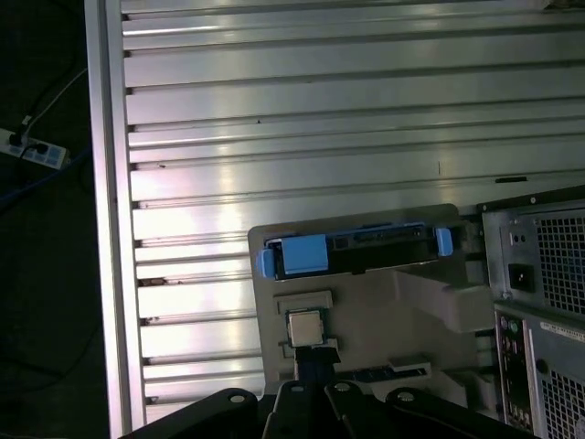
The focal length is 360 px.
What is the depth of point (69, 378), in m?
1.166
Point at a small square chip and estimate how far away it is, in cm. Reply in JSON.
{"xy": [305, 326], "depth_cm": 35.1}
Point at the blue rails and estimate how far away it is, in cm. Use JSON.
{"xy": [267, 263], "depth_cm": 20.8}
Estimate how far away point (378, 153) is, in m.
0.382
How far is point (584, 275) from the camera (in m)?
0.268
